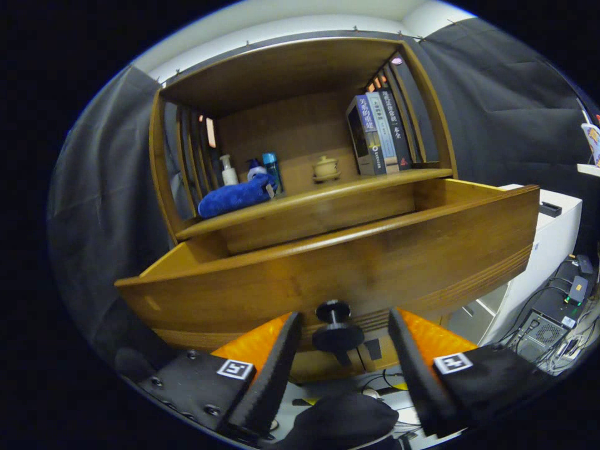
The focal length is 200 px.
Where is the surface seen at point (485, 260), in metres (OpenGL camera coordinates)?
(0.174, -0.038, -0.132)

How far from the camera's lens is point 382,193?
0.451m

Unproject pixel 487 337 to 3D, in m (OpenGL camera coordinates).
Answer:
(0.509, -0.376, -0.301)

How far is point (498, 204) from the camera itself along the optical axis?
0.380 feet

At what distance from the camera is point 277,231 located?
488 mm

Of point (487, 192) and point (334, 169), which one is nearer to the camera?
point (487, 192)

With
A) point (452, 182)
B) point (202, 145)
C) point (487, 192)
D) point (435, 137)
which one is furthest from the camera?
point (202, 145)

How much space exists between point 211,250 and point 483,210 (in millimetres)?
480

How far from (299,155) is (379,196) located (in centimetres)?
32.4

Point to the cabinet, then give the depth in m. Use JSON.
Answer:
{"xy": [306, 125], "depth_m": 0.616}

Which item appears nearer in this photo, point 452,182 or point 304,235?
point 452,182

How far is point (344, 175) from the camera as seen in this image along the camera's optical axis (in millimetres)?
641

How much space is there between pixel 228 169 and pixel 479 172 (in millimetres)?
1197

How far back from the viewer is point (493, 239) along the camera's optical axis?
0.412 feet

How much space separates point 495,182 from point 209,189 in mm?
1340

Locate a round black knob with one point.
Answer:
[334, 324]

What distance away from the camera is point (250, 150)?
647 mm

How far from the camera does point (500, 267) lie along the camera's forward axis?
0.440 ft

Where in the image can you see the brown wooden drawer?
[337,262]

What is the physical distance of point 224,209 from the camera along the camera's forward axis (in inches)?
17.57
